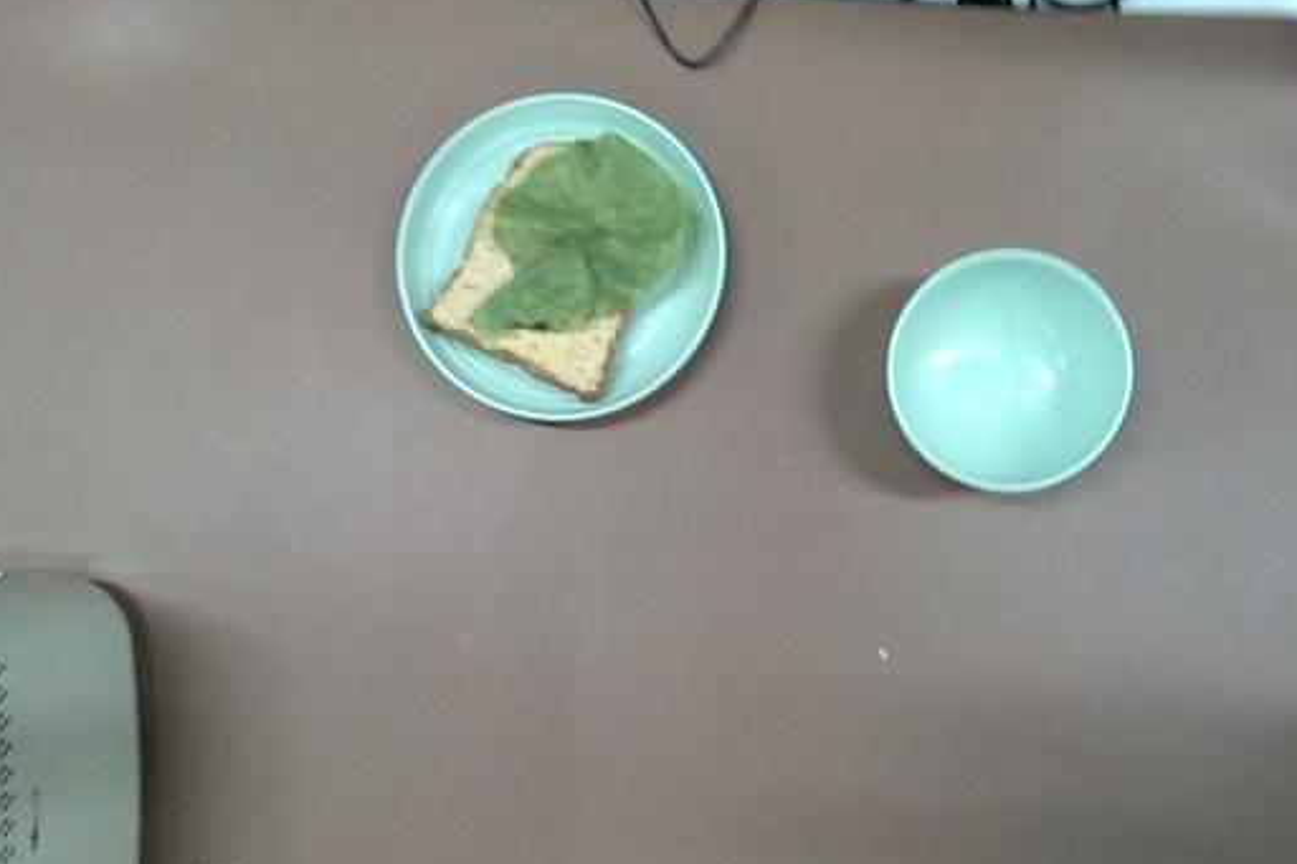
<question>Would the pale green bowl make it through a 9 centimetres-wide passage? Yes or no?</question>
<answer>no</answer>
<question>What's the minimum gripper opening that fits around the pale green plate at column 672, row 323?</question>
<answer>Around 20.1 centimetres across.</answer>
<question>Tell me how far into the scene the pale green bowl sits, measured from the camera.</question>
<answer>Looks like 58.7 centimetres.</answer>
